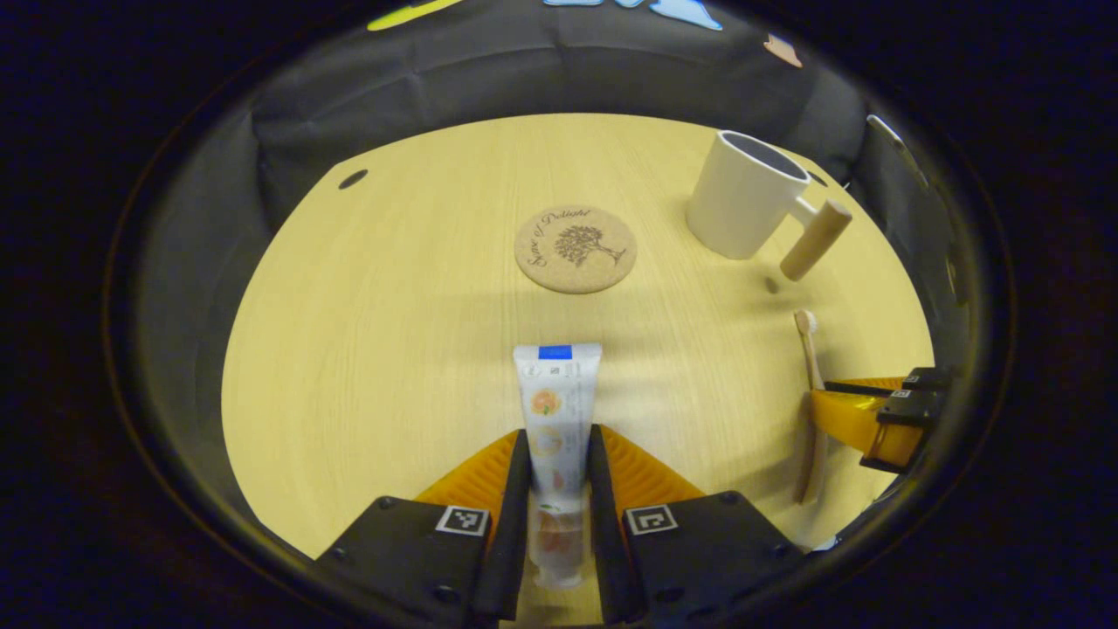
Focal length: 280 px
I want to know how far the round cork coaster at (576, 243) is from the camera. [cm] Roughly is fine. 22cm
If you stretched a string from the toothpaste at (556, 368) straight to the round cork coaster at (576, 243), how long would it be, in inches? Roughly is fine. 6in
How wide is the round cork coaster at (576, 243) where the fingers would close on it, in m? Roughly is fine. 0.10m
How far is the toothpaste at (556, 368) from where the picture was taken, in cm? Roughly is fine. 11cm
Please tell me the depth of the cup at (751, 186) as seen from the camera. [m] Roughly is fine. 0.14m
